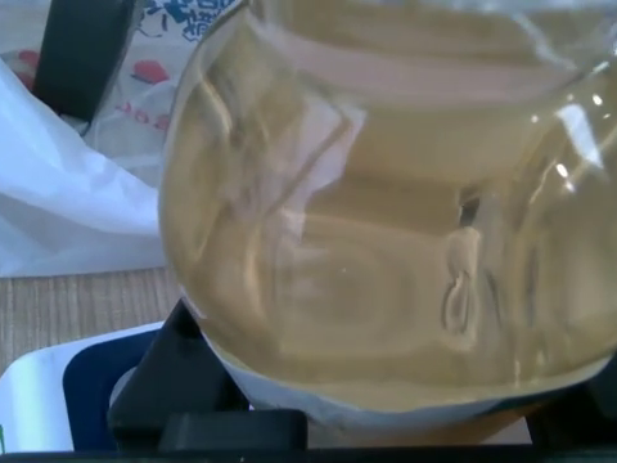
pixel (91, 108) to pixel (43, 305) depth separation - 6.5 cm.
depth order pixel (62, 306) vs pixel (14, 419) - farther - Pixel (62, 306).
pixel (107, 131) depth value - 27.4 cm.
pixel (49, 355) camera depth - 13.8 cm.
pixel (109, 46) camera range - 23.4 cm.
